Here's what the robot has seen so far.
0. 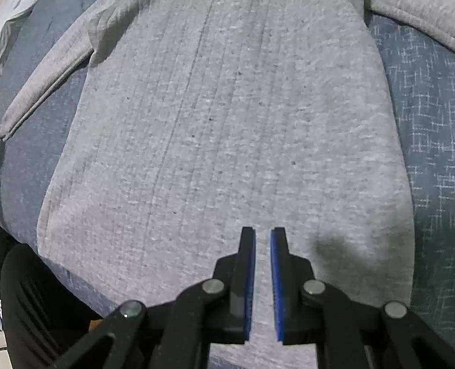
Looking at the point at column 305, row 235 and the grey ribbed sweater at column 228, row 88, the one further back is the grey ribbed sweater at column 228, row 88.
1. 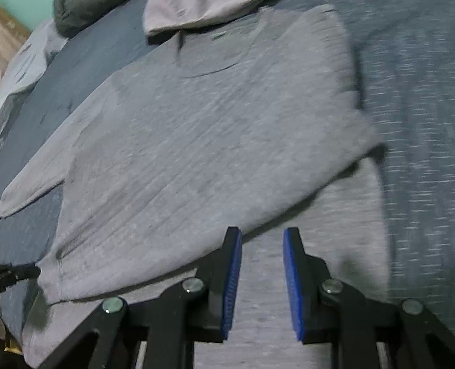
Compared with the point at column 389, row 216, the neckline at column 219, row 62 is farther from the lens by 16.1 cm.
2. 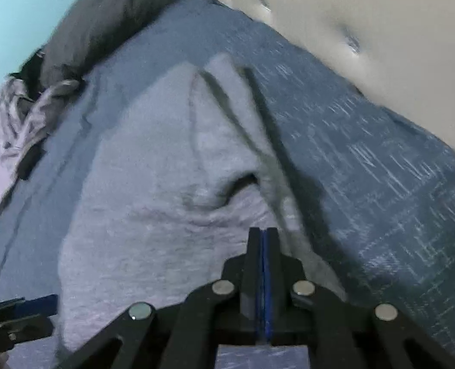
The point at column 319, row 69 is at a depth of 23.6 cm.
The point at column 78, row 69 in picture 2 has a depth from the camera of 75.9 cm.
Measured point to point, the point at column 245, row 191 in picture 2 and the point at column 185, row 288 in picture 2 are 6.3 cm apart.
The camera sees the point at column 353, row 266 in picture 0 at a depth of 16.0 cm.
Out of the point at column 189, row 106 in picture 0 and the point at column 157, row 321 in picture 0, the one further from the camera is the point at column 189, row 106 in picture 0.
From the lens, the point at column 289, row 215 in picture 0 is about 19.6 cm away.
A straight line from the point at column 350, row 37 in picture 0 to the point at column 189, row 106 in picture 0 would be 16.5 cm long.
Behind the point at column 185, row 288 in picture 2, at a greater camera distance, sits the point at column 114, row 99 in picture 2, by 40.6 cm.
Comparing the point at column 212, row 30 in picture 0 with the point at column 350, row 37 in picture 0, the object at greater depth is the point at column 212, row 30 in picture 0.
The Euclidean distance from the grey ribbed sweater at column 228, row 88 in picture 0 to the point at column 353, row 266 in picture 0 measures 18.9 cm.
